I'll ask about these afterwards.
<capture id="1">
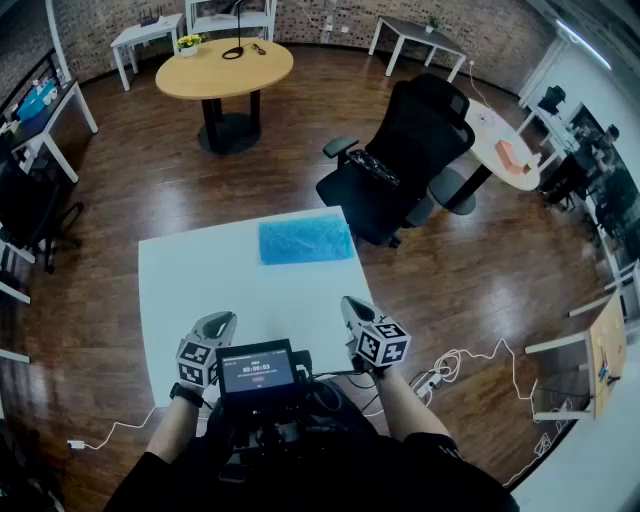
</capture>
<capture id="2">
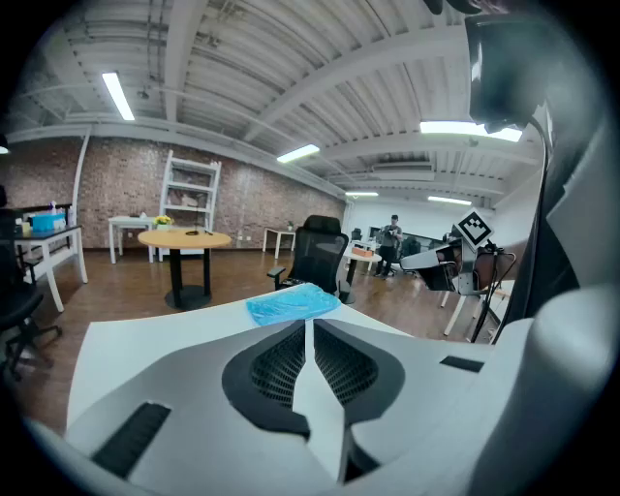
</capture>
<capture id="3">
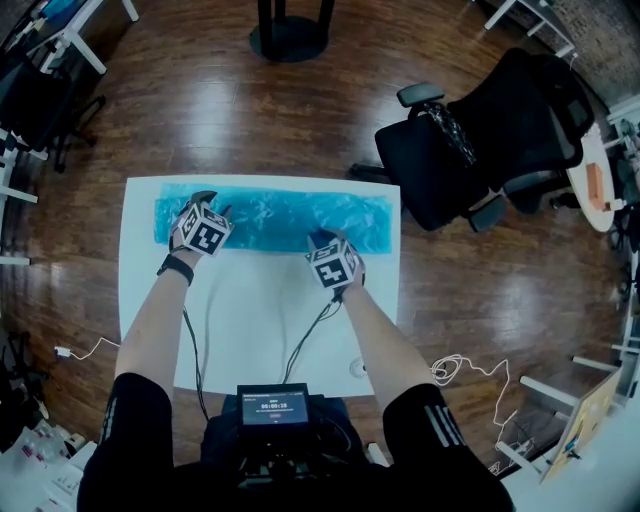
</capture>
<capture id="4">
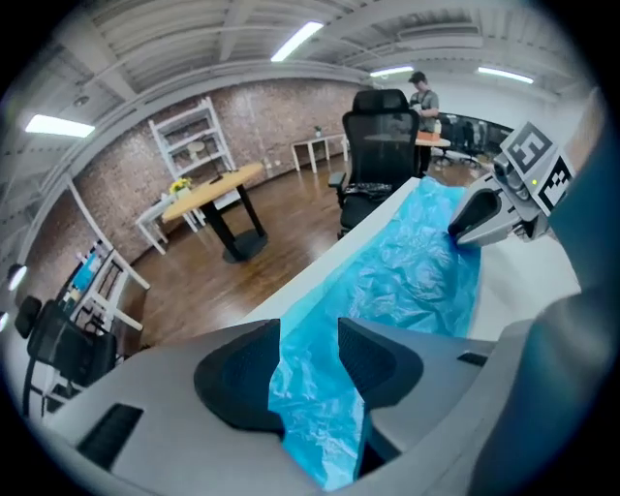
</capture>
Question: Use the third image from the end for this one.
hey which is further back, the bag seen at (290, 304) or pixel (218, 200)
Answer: Pixel (218, 200) is more distant.

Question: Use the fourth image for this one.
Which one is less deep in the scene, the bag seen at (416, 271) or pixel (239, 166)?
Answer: The nearer one is the bag seen at (416, 271).

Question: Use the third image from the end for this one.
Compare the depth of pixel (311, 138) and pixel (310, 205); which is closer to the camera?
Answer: Closer: pixel (311, 138)

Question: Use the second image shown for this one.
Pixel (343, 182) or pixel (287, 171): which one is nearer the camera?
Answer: The nearer one is pixel (287, 171).

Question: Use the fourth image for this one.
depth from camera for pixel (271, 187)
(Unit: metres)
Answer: 3.0 m from the camera.

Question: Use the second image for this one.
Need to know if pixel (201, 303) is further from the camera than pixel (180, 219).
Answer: No.

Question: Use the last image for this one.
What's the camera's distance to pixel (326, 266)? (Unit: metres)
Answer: 0.2 m from the camera.

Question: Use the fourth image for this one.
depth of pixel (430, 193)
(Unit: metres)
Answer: About 0.3 m from the camera.

